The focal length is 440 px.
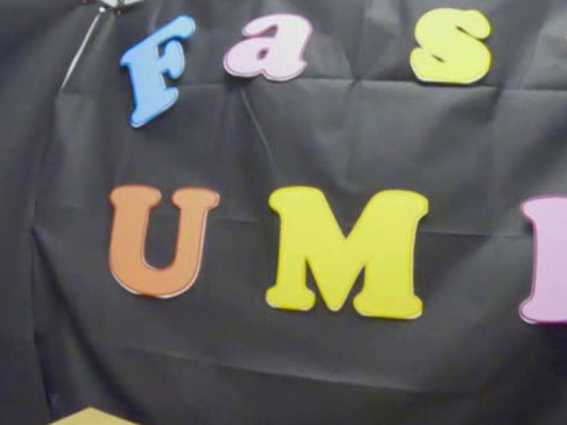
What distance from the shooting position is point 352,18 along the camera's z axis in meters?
1.09

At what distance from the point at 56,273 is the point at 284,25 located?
1.02 meters

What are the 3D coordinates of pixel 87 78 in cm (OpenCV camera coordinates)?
(-71.1, -52.4, 133.6)

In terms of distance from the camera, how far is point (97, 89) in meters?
1.33

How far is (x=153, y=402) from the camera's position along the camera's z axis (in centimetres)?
100.7

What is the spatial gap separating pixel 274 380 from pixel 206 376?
0.18 meters

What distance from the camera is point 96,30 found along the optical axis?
138.8 centimetres

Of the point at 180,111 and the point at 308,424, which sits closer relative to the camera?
the point at 308,424

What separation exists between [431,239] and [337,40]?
2.149 ft

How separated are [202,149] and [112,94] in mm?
485

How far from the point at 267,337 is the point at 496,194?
2.048 feet

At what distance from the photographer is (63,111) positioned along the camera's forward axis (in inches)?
50.69

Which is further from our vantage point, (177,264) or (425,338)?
(177,264)

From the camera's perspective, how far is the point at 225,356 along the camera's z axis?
0.98m

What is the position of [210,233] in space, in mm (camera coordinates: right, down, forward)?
(-181, 55, 1068)

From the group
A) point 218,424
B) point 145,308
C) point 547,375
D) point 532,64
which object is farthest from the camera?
point 145,308

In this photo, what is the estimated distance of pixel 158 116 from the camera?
122.9cm

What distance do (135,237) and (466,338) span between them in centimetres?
86.5

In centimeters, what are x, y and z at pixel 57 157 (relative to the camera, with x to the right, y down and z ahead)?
(-74.0, -21.0, 125.5)

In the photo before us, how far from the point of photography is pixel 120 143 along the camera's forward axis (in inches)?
49.71

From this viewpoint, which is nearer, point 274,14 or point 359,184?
point 359,184

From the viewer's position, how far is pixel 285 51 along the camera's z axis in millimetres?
1136

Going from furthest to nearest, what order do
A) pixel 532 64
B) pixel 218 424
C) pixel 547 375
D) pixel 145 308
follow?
1. pixel 145 308
2. pixel 218 424
3. pixel 532 64
4. pixel 547 375
